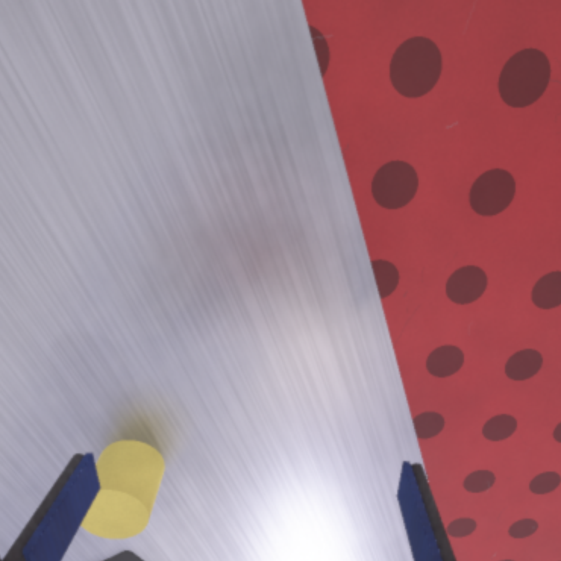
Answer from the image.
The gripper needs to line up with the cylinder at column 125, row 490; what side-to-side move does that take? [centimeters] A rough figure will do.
left 5 cm
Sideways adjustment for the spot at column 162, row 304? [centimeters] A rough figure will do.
left 3 cm
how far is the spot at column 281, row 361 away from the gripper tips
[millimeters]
48 mm
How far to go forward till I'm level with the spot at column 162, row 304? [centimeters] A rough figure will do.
5 cm
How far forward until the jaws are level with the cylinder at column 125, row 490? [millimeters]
24 mm
